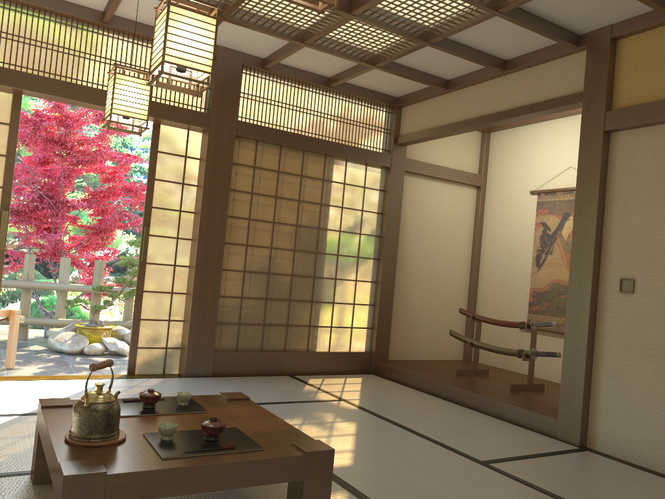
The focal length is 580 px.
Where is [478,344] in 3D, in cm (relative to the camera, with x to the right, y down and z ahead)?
(145, 94, 571)

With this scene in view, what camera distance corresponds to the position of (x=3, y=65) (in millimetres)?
4423

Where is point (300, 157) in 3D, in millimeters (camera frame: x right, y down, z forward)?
(-321, -919, 5758)

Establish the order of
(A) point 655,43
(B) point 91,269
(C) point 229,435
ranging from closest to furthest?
(C) point 229,435
(A) point 655,43
(B) point 91,269

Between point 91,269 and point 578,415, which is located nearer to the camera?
point 578,415

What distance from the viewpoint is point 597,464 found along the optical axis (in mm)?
3626

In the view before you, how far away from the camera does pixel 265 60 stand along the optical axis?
540cm

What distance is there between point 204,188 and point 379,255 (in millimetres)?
2077

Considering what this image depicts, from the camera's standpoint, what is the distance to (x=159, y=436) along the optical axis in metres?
2.27

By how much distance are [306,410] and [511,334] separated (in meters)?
3.05

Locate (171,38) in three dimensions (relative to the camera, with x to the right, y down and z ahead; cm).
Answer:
(-67, -88, 240)

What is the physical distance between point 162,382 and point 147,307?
71 centimetres

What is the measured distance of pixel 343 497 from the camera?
8.94 feet

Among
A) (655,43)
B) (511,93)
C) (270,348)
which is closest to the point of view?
(655,43)

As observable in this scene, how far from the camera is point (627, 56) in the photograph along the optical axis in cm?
406

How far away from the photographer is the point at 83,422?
2.12m

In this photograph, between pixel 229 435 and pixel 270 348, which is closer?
pixel 229 435

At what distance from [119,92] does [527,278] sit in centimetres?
463

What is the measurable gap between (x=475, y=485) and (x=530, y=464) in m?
0.63

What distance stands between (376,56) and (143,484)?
4.11 metres

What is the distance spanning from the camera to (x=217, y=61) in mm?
5203

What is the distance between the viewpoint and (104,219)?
830cm

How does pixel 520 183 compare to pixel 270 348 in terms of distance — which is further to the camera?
pixel 520 183
